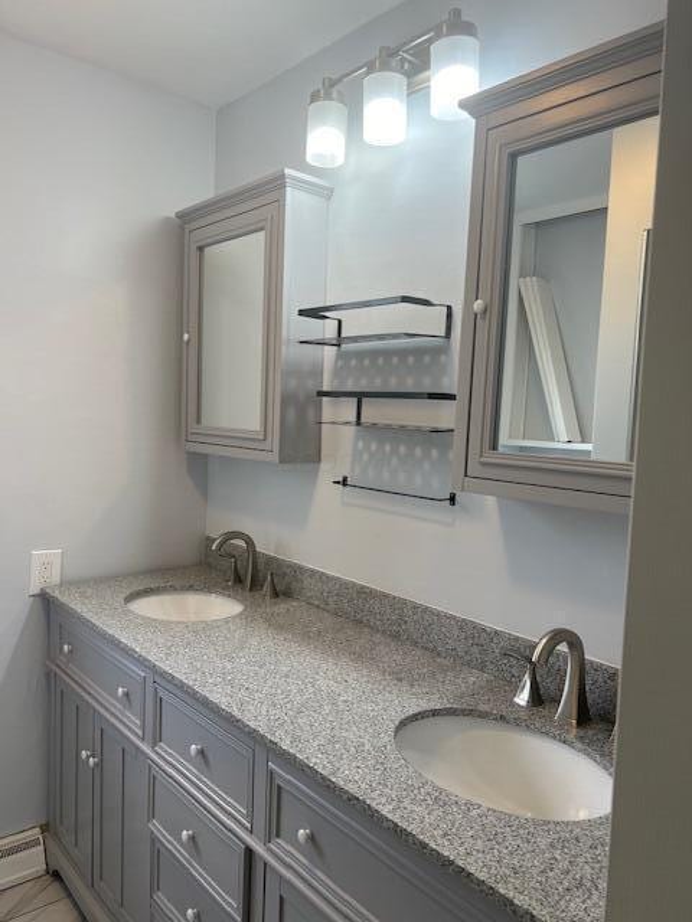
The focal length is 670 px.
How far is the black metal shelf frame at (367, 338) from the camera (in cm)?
175.9
